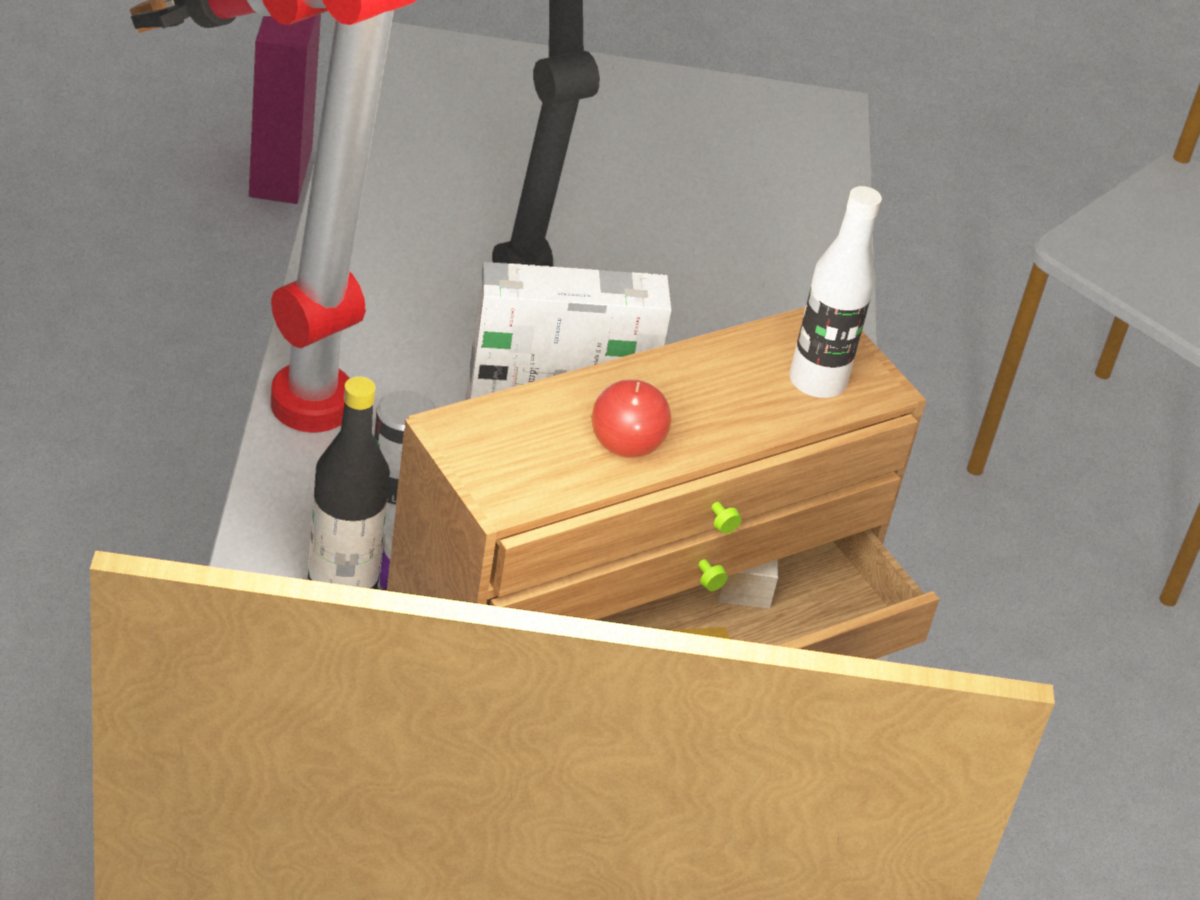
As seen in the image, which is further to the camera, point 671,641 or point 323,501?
point 323,501

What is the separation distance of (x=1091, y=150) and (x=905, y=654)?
1.467 metres

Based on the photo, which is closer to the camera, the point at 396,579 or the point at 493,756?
the point at 493,756

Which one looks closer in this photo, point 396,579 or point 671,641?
point 671,641

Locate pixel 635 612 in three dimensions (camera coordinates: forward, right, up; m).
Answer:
(2.486, 0.037, -0.169)

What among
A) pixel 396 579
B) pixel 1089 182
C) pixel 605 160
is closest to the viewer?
pixel 396 579

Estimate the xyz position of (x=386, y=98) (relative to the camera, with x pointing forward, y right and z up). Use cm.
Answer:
(326.2, -29.1, 47.9)

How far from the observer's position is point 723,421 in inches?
92.97

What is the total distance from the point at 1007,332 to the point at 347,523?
2007mm

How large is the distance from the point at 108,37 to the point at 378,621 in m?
2.842

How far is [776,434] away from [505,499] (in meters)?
0.295

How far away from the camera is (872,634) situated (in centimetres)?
244.7

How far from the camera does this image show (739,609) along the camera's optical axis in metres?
2.509

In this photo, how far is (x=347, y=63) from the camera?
7.887 ft

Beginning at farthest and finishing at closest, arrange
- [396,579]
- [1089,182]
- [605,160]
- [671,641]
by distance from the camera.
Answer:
[1089,182]
[605,160]
[396,579]
[671,641]

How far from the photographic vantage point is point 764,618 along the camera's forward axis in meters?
2.504

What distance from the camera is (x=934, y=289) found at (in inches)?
167.17

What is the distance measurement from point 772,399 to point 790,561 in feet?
0.811

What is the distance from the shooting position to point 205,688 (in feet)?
6.399

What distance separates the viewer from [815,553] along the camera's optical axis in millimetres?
2586

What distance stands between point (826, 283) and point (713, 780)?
56.2cm

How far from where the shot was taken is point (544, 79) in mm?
2656

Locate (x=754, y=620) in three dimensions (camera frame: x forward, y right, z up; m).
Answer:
(2.500, 0.161, -0.178)
